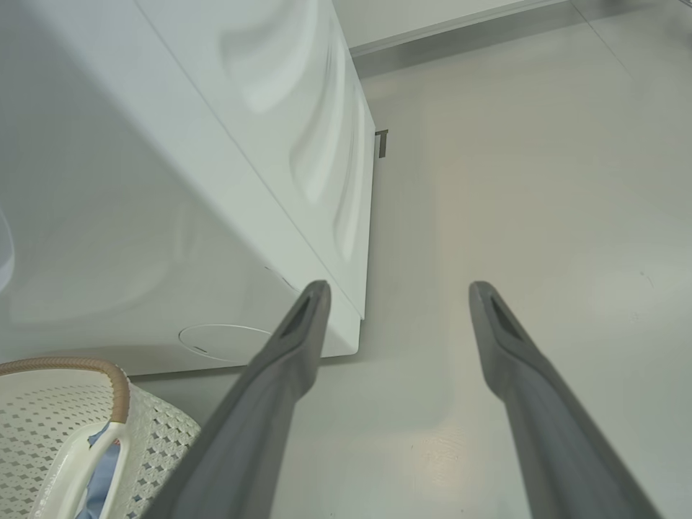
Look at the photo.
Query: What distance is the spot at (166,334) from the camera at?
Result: That's 36.9 centimeters.
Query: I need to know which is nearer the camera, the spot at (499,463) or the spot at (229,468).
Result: The spot at (229,468) is closest.
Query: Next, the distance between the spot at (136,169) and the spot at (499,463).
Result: Roughly 36.1 centimeters in a straight line.
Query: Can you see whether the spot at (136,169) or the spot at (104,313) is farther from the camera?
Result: That's the spot at (104,313).
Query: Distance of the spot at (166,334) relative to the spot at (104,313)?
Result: About 5.7 centimeters, straight-line.
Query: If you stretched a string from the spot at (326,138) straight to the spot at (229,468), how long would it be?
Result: approx 41.4 centimeters
